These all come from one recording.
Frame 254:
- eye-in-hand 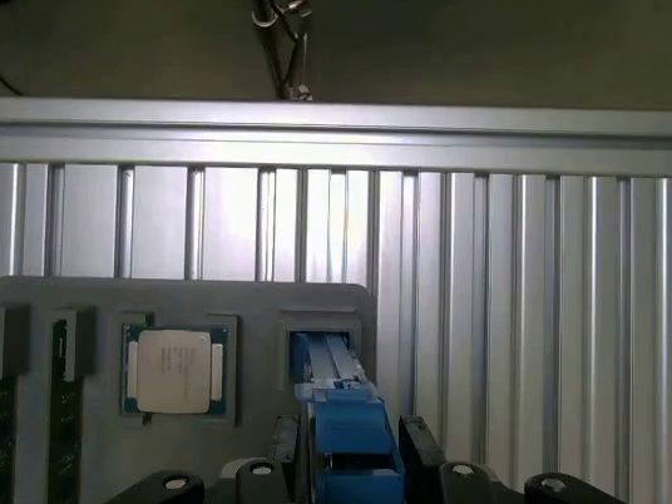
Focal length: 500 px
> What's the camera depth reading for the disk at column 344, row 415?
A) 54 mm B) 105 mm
B) 105 mm
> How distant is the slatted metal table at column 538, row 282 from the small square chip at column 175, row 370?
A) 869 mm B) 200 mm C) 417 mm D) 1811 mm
B) 200 mm
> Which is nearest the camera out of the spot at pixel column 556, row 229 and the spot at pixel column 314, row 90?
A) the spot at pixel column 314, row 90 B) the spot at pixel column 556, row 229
B) the spot at pixel column 556, row 229
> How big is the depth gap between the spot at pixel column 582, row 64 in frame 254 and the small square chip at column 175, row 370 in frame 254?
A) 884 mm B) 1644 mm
A) 884 mm
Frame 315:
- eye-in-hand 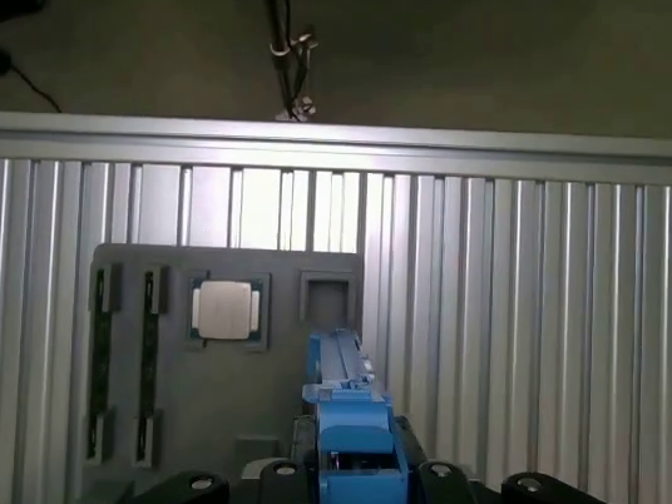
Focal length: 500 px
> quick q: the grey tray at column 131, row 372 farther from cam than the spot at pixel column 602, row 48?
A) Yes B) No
B) No
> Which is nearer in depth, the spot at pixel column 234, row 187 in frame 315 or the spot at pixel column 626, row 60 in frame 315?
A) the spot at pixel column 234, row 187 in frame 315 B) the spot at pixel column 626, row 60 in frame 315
A) the spot at pixel column 234, row 187 in frame 315
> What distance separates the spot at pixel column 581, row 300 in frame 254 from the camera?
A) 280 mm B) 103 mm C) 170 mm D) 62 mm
A) 280 mm
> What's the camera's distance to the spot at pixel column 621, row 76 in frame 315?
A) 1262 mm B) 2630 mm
A) 1262 mm
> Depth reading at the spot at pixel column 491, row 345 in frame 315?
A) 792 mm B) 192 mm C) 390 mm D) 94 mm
C) 390 mm
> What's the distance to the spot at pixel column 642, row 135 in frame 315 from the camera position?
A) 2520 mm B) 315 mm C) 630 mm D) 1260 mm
D) 1260 mm
